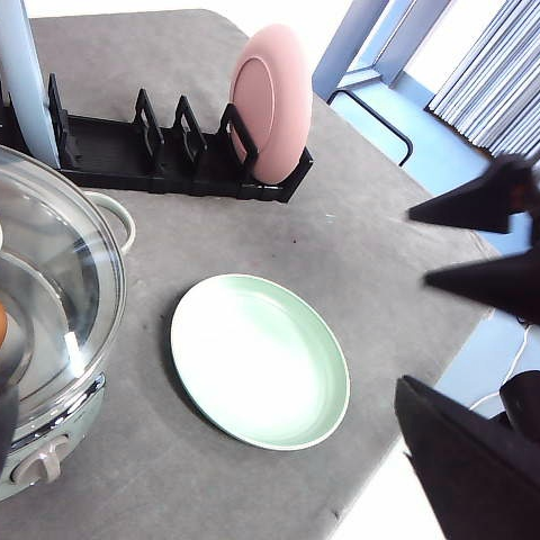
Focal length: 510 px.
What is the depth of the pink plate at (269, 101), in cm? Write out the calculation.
Real size ≈ 19.7 cm
Opposite edges: (271, 25), (271, 185)
Apparent size = 185 - 25 = 160 px
Distance from the camera = focal length × real size / apparent size = 510 × 19.7 / 160 = 62.8 cm
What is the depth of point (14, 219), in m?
0.432
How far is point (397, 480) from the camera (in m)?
0.526
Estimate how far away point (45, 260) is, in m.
0.451
